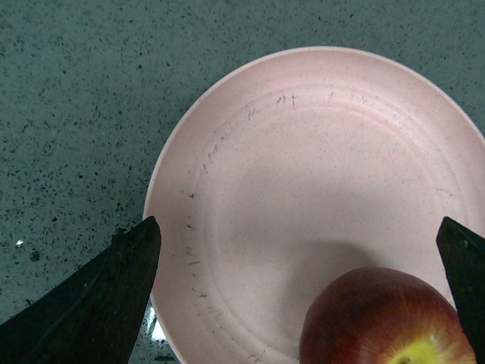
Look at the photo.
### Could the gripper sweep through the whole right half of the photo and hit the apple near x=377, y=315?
Yes.

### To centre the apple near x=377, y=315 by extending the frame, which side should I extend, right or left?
Right.

